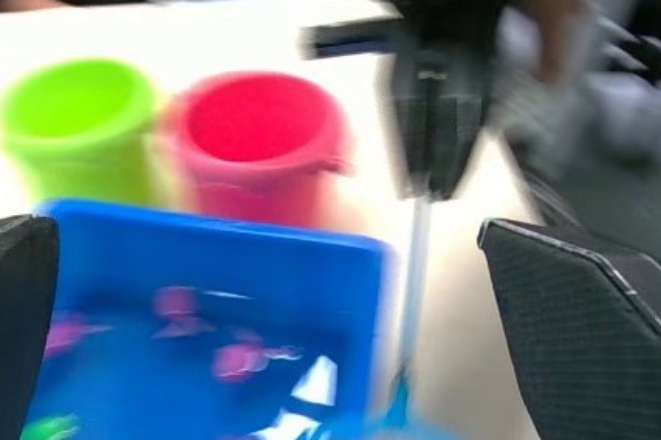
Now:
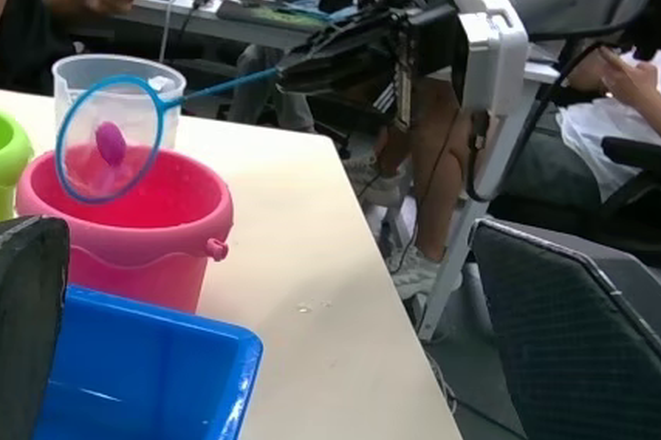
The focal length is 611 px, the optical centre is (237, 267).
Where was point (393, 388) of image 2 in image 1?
hidden
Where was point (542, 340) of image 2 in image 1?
on the gripper
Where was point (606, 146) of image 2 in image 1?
out of view
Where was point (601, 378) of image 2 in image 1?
on the gripper
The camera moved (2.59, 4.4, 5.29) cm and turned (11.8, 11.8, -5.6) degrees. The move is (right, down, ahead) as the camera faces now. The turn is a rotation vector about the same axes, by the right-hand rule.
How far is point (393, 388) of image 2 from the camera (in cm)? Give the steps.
In image 1: hidden, so can't triangulate
Depth ≈ 35.0 cm
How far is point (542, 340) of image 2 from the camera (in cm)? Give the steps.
In image 1: it moves with the camera, so can't triangulate
Depth ≈ 8.0 cm
